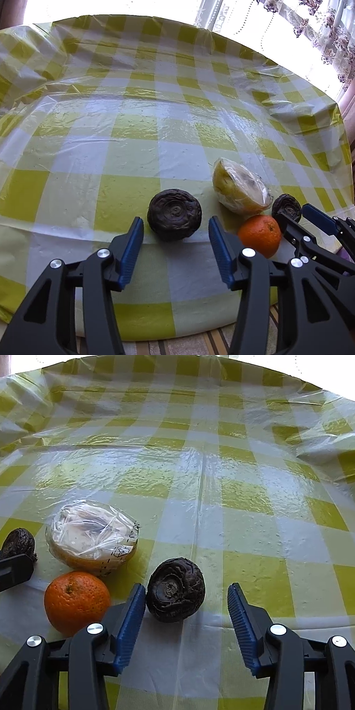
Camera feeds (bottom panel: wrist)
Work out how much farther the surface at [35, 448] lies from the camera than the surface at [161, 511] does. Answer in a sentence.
Measured from the camera, the surface at [35, 448] sits behind the surface at [161, 511] by 10.3 cm.
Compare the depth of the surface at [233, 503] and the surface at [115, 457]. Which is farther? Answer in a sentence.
Given the surface at [233, 503] and the surface at [115, 457], the farther one from the lens is the surface at [115, 457].
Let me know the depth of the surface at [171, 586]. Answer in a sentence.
The camera sees the surface at [171, 586] at a depth of 11.7 cm.
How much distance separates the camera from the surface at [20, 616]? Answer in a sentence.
Looking through the camera, the surface at [20, 616] is about 11.4 cm away.
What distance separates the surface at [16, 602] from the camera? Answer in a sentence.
Along the camera's viewing axis, the surface at [16, 602] is 12.0 cm out.
